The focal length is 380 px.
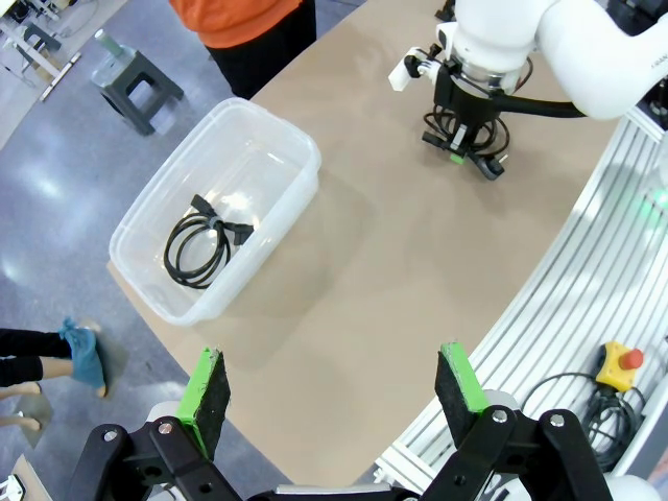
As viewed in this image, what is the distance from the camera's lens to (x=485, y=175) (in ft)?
1.82

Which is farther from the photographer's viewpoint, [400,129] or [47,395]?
[47,395]

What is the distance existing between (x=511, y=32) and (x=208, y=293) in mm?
478

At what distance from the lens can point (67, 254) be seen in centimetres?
180.5

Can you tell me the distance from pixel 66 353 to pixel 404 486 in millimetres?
1652

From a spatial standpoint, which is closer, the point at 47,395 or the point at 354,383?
the point at 354,383

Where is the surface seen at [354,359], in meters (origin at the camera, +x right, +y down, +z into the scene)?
(0.034, 0.150, 0.545)

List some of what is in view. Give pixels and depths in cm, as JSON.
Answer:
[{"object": "bin", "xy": [302, 156], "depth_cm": 56.6}, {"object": "yellow stop button", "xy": [624, 362], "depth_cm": 51.8}]

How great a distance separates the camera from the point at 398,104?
0.64 m

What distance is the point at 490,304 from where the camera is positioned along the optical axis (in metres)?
0.53

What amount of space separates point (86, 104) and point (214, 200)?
2.30 metres

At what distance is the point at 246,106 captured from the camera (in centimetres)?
55.2

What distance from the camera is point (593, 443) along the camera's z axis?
1.835 feet

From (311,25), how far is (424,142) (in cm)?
57.7

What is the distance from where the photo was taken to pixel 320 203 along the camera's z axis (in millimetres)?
615

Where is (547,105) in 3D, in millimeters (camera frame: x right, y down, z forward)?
(252, -178, 367)

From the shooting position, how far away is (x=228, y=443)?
139.8 centimetres
